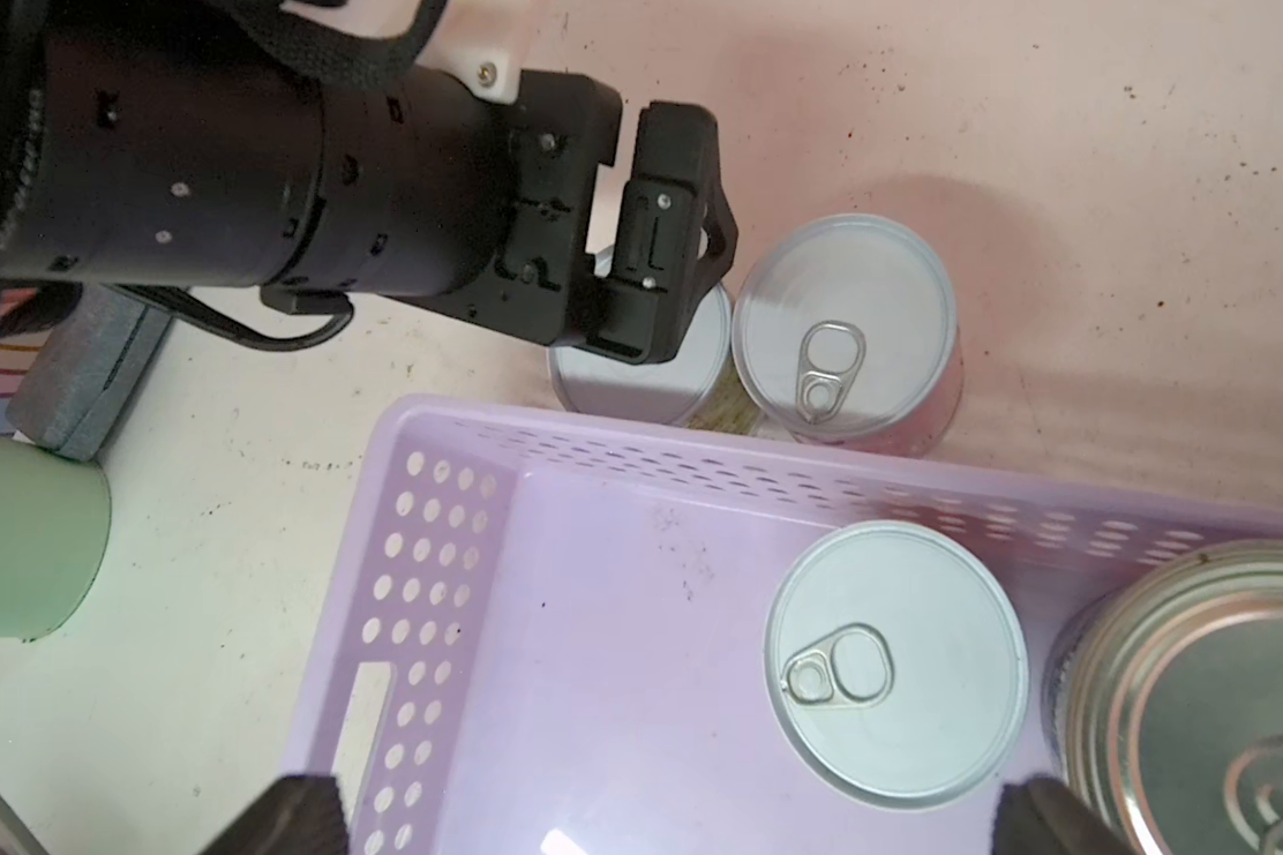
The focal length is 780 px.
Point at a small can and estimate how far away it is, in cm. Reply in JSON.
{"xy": [846, 317], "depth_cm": 26.7}
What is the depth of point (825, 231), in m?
0.279
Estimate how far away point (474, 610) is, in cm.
34.4
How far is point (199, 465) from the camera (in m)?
0.449
